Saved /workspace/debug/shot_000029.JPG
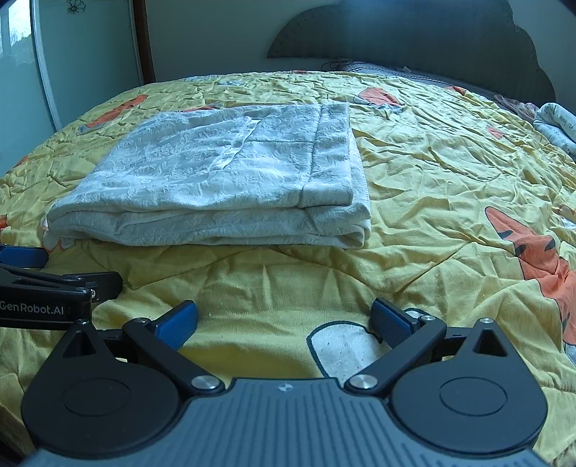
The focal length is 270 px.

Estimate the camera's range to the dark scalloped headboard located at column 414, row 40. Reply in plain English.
Relative to the camera, the dark scalloped headboard located at column 414, row 40 sits at a depth of 101.4 centimeters.
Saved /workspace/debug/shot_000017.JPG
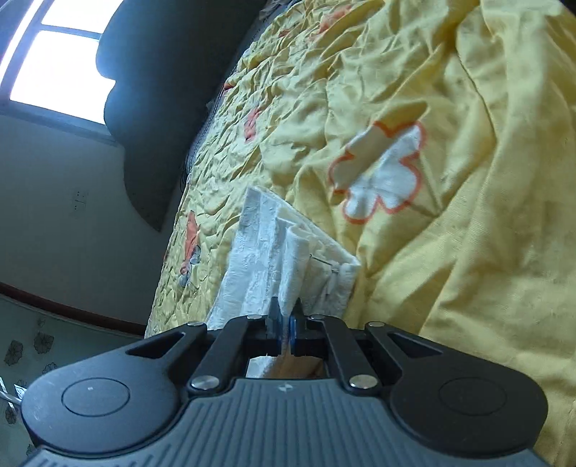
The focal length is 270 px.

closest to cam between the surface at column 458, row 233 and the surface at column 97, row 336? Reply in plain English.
Between the surface at column 458, row 233 and the surface at column 97, row 336, the one that comes first in depth is the surface at column 458, row 233.
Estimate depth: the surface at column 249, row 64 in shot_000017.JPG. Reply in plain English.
The surface at column 249, row 64 in shot_000017.JPG is at a depth of 47.8 centimeters.
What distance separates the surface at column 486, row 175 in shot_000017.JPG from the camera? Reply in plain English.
The z-distance from the camera to the surface at column 486, row 175 in shot_000017.JPG is 8.5 centimeters.
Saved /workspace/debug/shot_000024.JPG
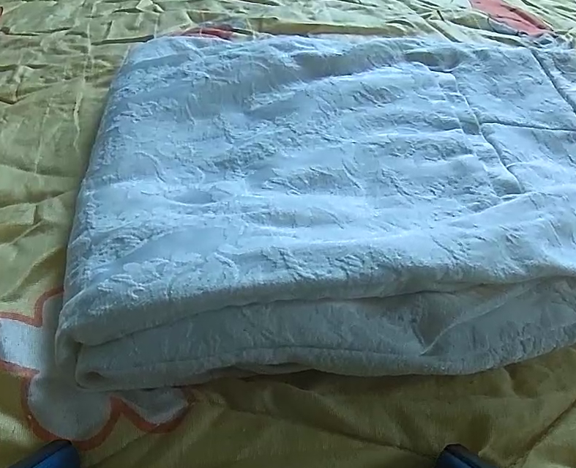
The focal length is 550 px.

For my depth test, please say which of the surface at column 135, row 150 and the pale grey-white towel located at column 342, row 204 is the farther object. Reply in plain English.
For the surface at column 135, row 150 versus the pale grey-white towel located at column 342, row 204, the deeper object is the surface at column 135, row 150.
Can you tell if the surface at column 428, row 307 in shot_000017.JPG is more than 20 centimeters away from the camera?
no
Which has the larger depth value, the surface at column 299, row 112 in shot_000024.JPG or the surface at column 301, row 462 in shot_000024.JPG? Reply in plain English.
Of the pair the surface at column 299, row 112 in shot_000024.JPG and the surface at column 301, row 462 in shot_000024.JPG, the one farther out is the surface at column 299, row 112 in shot_000024.JPG.
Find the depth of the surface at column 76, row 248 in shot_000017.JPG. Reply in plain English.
The z-distance from the camera to the surface at column 76, row 248 in shot_000017.JPG is 124.7 centimeters.
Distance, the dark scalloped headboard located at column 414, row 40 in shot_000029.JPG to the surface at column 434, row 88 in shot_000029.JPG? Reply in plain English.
The distance from the dark scalloped headboard located at column 414, row 40 in shot_000029.JPG to the surface at column 434, row 88 in shot_000029.JPG is 76.7 centimeters.
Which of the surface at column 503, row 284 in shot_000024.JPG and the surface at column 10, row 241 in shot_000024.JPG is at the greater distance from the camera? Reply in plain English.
Between the surface at column 503, row 284 in shot_000024.JPG and the surface at column 10, row 241 in shot_000024.JPG, the one lying at greater depth is the surface at column 10, row 241 in shot_000024.JPG.
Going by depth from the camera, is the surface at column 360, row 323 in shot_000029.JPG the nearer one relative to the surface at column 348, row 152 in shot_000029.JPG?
yes
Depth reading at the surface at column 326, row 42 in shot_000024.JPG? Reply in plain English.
The distance from the camera to the surface at column 326, row 42 in shot_000024.JPG comes out to 29.6 centimeters.
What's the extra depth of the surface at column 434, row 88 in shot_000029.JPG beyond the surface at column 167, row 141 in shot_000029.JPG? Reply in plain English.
Compared with the surface at column 167, row 141 in shot_000029.JPG, the surface at column 434, row 88 in shot_000029.JPG is farther from the lens by 36.6 centimeters.
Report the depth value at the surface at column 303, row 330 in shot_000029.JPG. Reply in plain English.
From the lens, the surface at column 303, row 330 in shot_000029.JPG is about 13.4 centimeters away.
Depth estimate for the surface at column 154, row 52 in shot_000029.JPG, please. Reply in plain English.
The camera sees the surface at column 154, row 52 in shot_000029.JPG at a depth of 115.6 centimeters.
